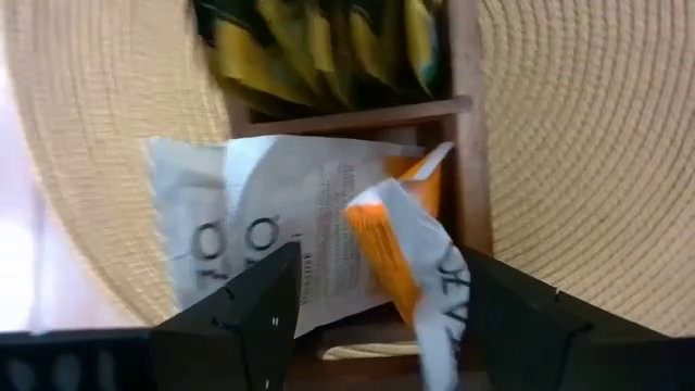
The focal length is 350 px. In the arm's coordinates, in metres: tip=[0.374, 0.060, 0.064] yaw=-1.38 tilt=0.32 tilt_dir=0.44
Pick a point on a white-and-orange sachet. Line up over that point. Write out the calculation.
White-and-orange sachet: at (413, 255)
Spot straight below the gripper: (383, 260)
Gap right in the image ≈ 0.008 m
Gap up in the image ≈ 0.005 m
Image right, in the arm's axes = (cos(yaw), sin(yaw)) = (cos(-1.38), sin(-1.38)) = (0.190, -0.982)
Image up, in the arm's axes = (-sin(yaw), cos(yaw)) = (0.982, 0.190)
Move = gap right * image right + gap up * image up = 0.008 * (0.190, -0.982) + 0.005 * (0.982, 0.190) = (0.006, -0.007) m
Target = tip + move = (0.374, 0.060) + (0.006, -0.007) = (0.380, 0.053) m
Distance to move = sqrt(0.006^2 + (-0.007)^2) = 0.009 m
Lined up to begin with (within 0.02 m)? 0.009 < 0.02, so yes
